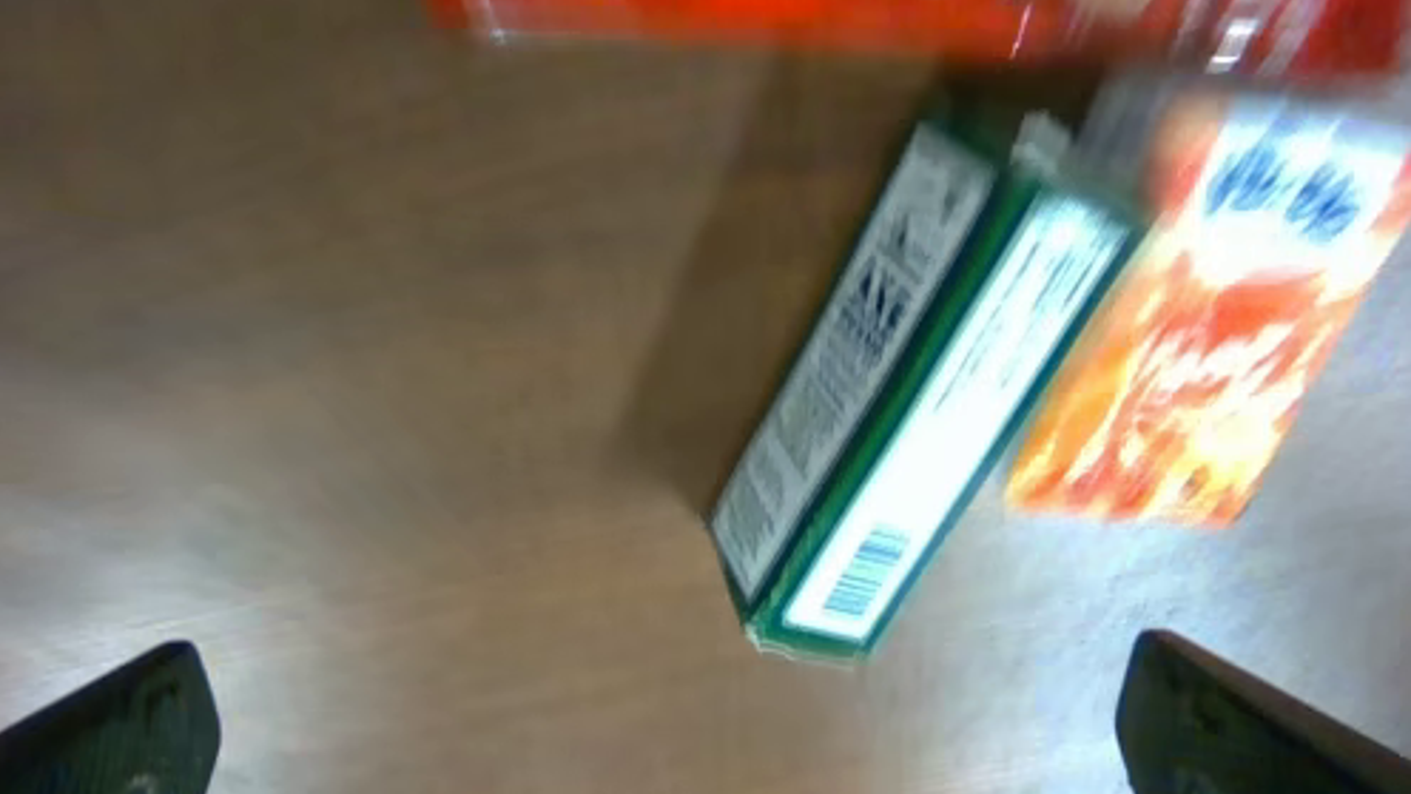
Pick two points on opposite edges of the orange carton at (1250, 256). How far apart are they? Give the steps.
True size ≈ 7.4 cm
Opposite edges: (1142, 516), (1313, 109)
Size in pixels = √((1313 - 1142)² + (516 - 109)²) = 441 px
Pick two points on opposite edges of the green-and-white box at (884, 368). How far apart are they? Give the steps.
True size ≈ 3.9 cm
Opposite edges: (817, 325), (1007, 446)
Size in pixels = √((1007 - 817)² + (446 - 325)²) = 225 px
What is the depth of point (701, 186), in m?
0.161
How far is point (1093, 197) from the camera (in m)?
0.136
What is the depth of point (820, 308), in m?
0.173
